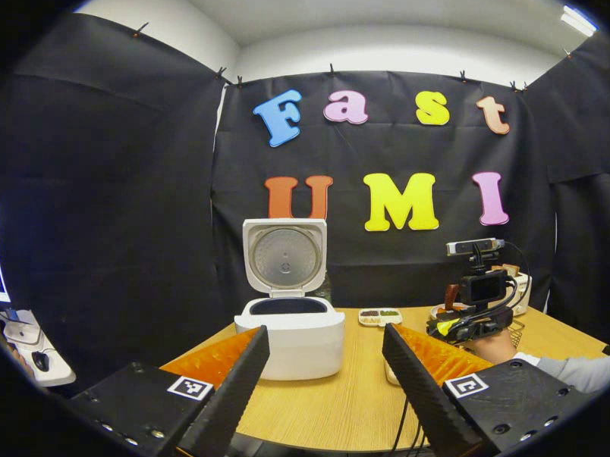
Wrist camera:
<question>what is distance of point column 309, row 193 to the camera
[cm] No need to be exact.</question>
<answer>Relative to the camera, point column 309, row 193 sits at a depth of 107 centimetres.</answer>
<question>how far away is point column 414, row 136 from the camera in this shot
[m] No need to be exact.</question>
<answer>Relative to the camera, point column 414, row 136 sits at a depth of 0.96 metres.</answer>
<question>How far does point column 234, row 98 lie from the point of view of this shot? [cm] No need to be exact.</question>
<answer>The camera sees point column 234, row 98 at a depth of 114 centimetres.</answer>
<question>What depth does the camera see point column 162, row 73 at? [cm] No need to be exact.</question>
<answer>Looking through the camera, point column 162, row 73 is about 74 centimetres away.</answer>
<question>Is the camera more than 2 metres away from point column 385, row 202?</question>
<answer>No.</answer>
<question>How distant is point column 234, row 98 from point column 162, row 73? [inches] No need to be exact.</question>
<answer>Measured point to point, point column 162, row 73 and point column 234, row 98 are 19 inches apart.</answer>
